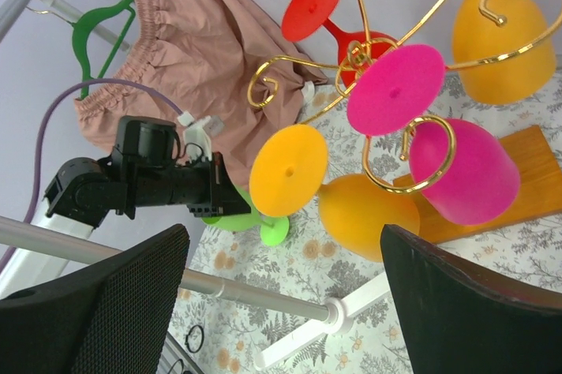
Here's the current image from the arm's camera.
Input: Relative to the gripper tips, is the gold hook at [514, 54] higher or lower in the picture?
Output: In the picture, the gold hook at [514, 54] appears higher than the gripper tips.
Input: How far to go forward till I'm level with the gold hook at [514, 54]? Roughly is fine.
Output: About 11 centimeters, forward only.
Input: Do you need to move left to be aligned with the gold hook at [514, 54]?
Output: No.
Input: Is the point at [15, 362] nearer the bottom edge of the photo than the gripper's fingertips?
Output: Yes.
